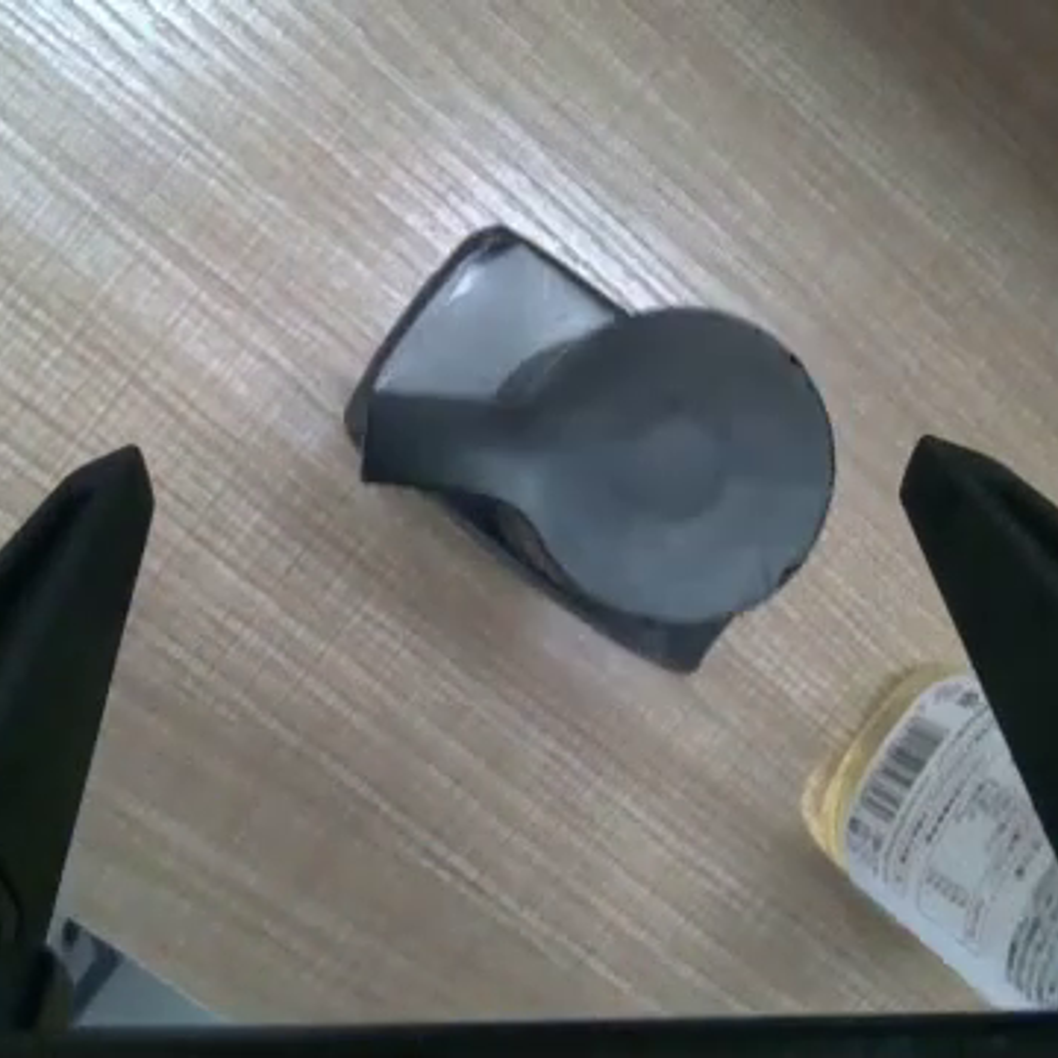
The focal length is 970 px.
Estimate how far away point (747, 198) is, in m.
0.226
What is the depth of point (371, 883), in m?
0.233
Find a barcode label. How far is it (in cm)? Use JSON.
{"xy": [924, 736], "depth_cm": 21.5}
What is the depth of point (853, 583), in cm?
23.7
